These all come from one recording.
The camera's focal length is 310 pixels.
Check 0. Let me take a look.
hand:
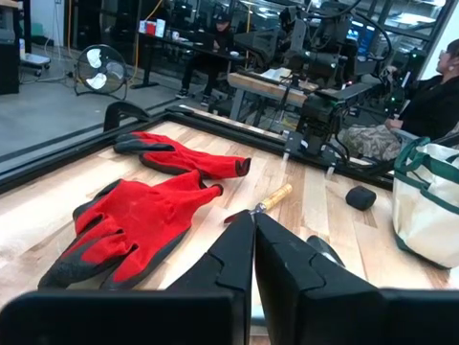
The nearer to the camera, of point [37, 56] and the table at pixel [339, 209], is the table at pixel [339, 209].
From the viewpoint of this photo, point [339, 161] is 71.5 cm away.
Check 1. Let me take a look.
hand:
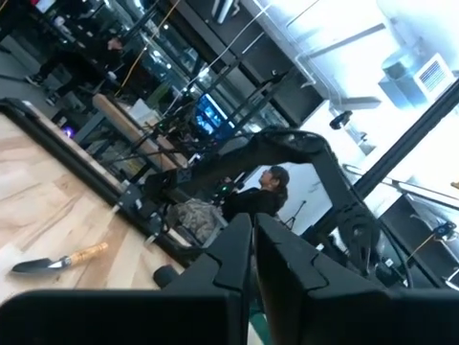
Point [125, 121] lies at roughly 177.5 cm from the camera.
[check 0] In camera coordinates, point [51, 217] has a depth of 34.6 cm.
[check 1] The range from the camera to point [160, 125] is 201.0 cm.
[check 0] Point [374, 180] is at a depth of 68.6 cm.
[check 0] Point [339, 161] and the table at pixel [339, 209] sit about 20.6 cm from each other.
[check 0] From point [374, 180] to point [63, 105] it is 303.6 cm.
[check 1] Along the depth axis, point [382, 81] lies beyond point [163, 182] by 186.6 cm.
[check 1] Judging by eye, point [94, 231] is 54.4 cm from the camera.
